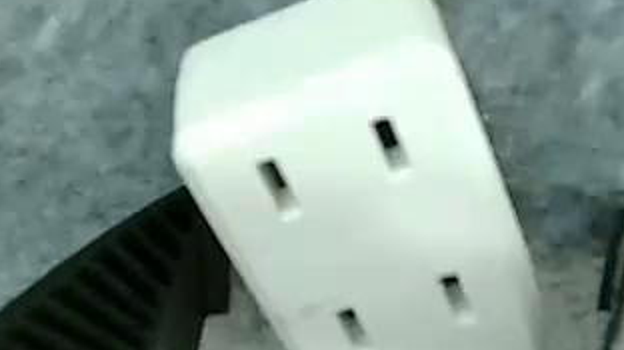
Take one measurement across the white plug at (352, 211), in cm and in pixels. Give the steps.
True span ≈ 3.0 cm
Opposite edges: (232, 260), (492, 156)
Span in the image = sqrt((492 - 232)^2 + (260 - 156)^2) = 280 px
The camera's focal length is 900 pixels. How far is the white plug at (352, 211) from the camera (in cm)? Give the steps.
Depth = focal length * true span / span in the image = 900 * 3.0 / 280 = 9.6 cm
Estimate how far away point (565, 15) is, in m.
0.104
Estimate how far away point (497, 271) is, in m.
0.099
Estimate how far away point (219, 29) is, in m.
0.106
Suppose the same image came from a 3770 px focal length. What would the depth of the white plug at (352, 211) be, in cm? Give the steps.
Depth = focal length * true span / span in the image = 3770 * 3.0 / 280 = 40.4 cm
